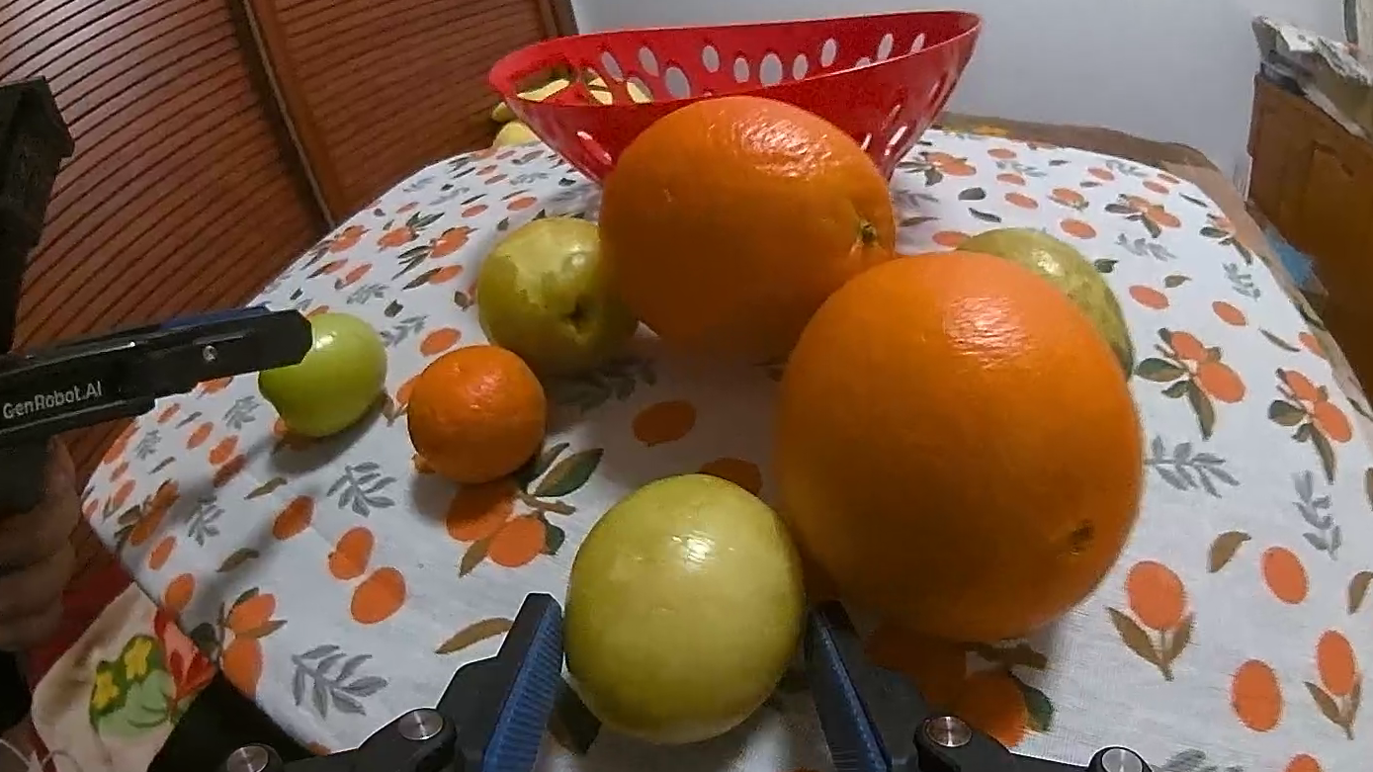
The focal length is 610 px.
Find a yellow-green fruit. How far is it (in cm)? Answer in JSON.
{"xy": [685, 585], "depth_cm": 10.6}
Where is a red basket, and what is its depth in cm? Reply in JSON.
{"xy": [877, 77], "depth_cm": 17.6}
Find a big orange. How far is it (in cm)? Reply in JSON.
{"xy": [959, 465], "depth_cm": 8.8}
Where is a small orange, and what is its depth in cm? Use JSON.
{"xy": [476, 407], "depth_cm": 17.3}
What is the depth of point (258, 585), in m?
0.18
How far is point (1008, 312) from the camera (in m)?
0.09
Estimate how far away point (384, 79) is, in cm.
79.2
